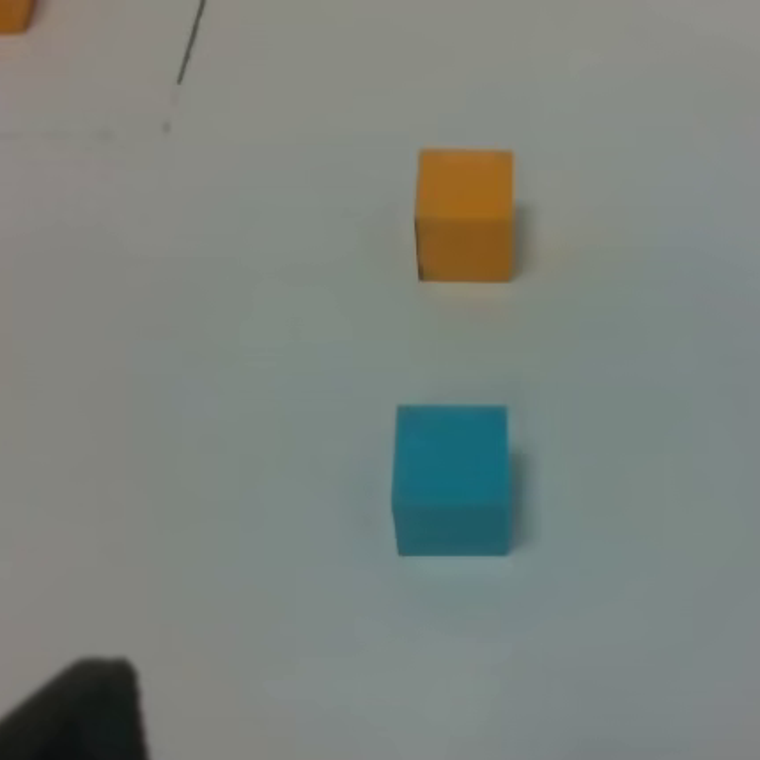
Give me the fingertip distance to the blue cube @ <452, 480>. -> 25.5 cm from the fingertips.
